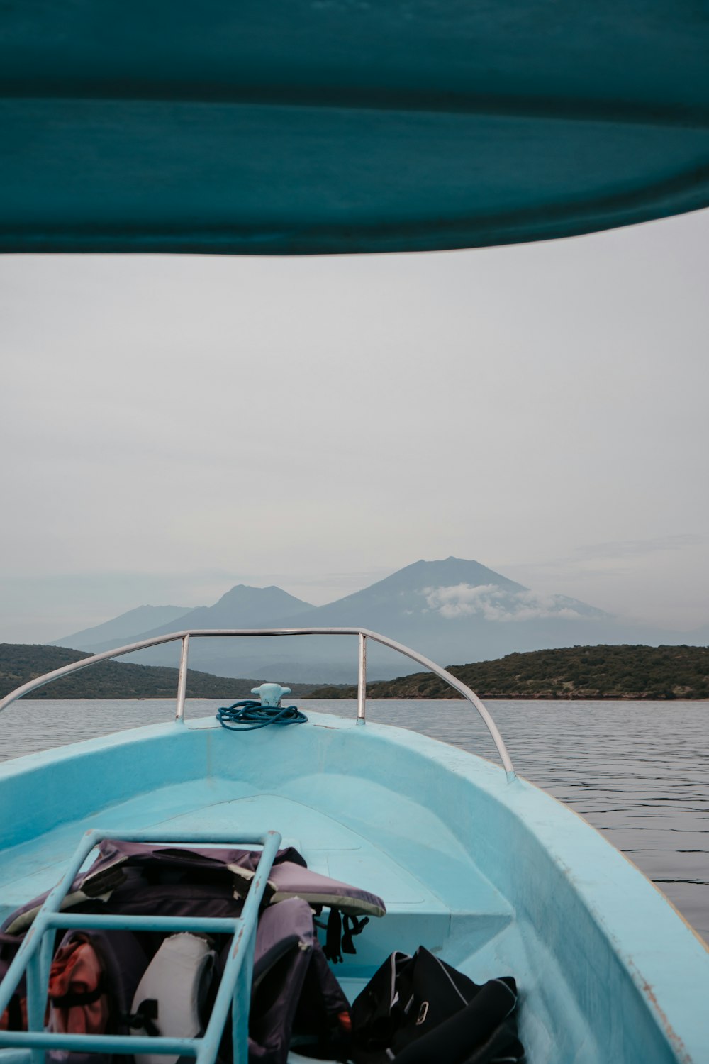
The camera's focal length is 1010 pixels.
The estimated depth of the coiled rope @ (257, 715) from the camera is 379 cm.
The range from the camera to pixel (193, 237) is 150 cm.
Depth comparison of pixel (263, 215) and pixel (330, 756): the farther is pixel (330, 756).
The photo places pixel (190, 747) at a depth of 360 cm.
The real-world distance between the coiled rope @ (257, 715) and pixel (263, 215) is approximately 258 cm.
